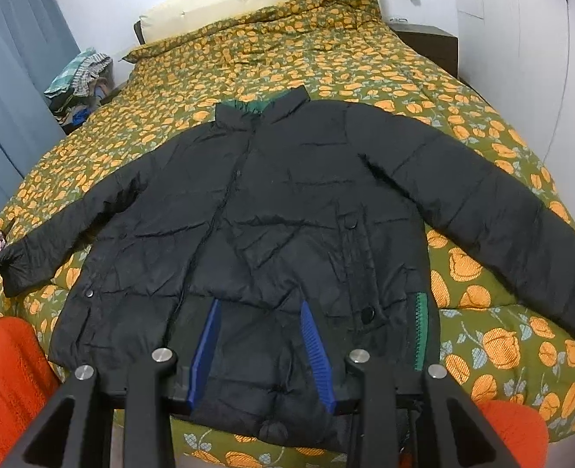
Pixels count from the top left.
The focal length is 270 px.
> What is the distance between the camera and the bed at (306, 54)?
The depth of the bed at (306, 54) is 90.4 cm.
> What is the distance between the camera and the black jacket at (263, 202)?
The depth of the black jacket at (263, 202) is 35.9 cm.
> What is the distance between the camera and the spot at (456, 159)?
The depth of the spot at (456, 159) is 32.6 cm.
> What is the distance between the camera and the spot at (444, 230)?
The depth of the spot at (444, 230) is 29.0 cm.
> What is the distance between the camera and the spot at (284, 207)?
The depth of the spot at (284, 207) is 34.6 cm.
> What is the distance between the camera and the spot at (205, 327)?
The depth of the spot at (205, 327) is 8.7 cm.
